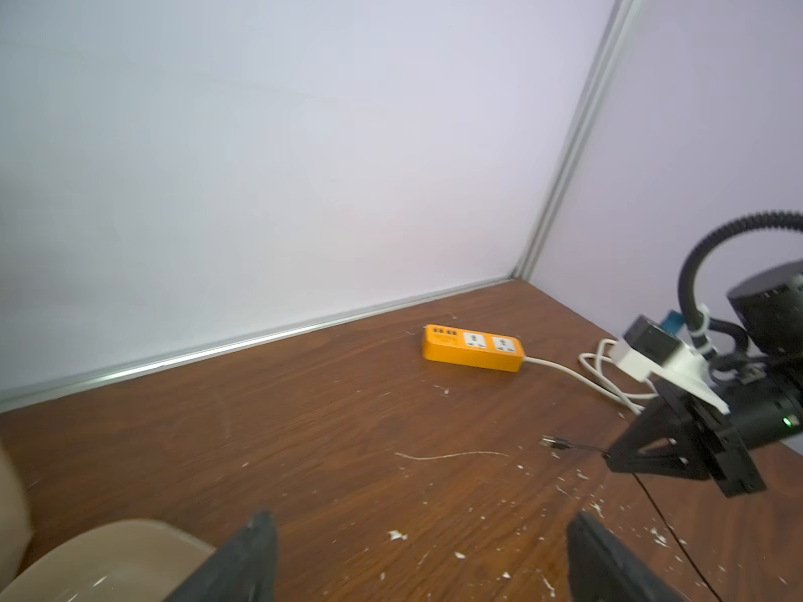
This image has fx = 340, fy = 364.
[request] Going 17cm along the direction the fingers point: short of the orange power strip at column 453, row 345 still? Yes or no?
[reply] Yes
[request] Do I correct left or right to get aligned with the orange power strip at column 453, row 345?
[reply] Right, I think.
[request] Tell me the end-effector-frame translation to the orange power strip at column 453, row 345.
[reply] The gripper should go 5.3cm to the right, 16.9cm down and 38.5cm forward.
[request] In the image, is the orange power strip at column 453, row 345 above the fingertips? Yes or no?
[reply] Yes.
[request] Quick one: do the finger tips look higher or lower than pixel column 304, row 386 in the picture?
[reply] The finger tips are lower in the picture.
